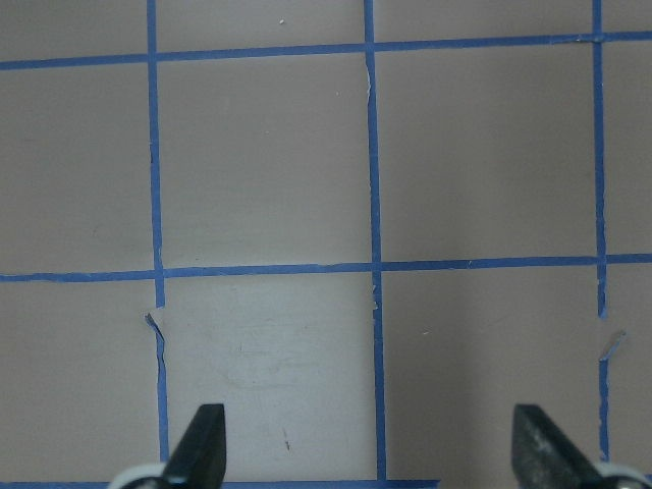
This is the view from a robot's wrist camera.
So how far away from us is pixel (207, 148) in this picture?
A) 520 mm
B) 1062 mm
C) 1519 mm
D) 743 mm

A)

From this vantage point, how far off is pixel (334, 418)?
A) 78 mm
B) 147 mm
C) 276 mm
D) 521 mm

D)

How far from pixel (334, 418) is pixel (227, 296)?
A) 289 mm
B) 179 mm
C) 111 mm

B)

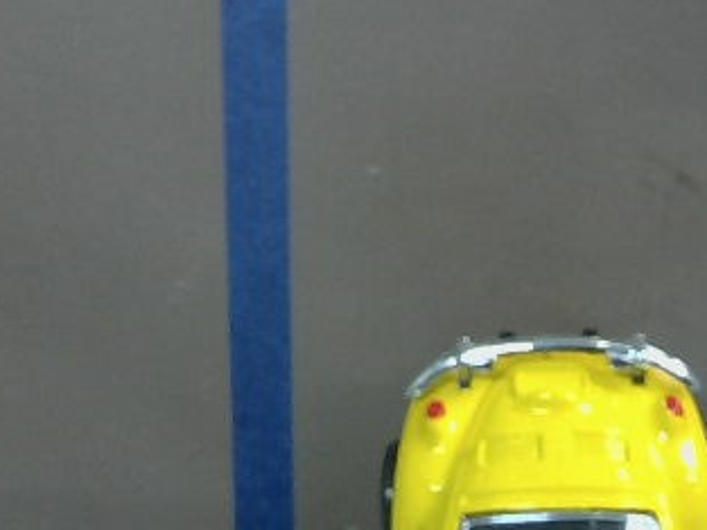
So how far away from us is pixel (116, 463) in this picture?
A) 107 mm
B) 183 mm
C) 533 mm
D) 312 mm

B)

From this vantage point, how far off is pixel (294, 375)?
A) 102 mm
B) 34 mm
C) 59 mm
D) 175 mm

D)

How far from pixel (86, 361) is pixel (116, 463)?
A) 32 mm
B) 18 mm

B)

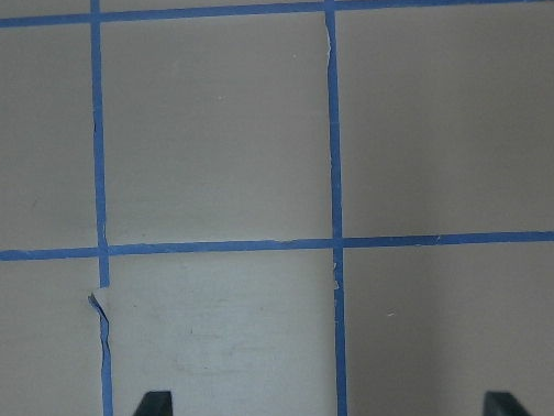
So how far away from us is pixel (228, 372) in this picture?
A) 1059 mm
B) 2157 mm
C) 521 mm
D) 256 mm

C)

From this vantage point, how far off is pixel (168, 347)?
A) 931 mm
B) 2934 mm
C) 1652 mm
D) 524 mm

D)

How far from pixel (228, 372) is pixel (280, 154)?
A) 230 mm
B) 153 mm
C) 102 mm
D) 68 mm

A)

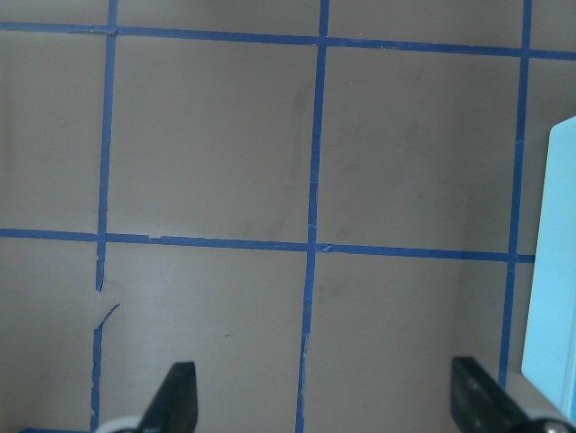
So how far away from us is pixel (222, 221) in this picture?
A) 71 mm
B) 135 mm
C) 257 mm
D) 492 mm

D)

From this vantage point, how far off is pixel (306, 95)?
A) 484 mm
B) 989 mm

A)

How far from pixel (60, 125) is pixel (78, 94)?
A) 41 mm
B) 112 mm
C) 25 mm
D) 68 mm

A)

